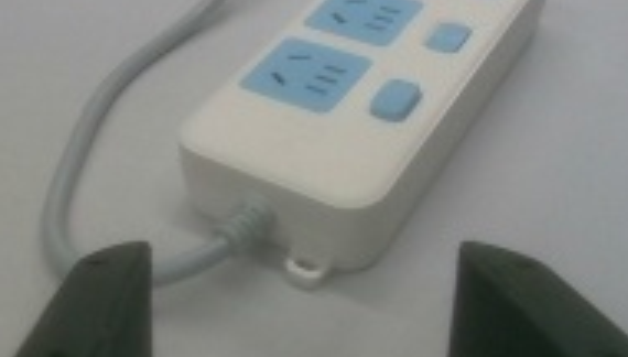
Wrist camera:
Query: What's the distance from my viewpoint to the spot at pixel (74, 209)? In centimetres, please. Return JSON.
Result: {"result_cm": 24.0}
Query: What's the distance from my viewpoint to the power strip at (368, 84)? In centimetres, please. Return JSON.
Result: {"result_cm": 24.0}
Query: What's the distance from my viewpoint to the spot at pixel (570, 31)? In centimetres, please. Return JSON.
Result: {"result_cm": 31.5}
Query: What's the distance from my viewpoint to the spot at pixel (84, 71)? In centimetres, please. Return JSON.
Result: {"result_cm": 30.1}
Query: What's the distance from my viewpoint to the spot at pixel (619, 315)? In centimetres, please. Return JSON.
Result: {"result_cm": 20.9}
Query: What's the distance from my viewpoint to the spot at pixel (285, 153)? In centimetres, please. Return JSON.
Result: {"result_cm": 21.6}
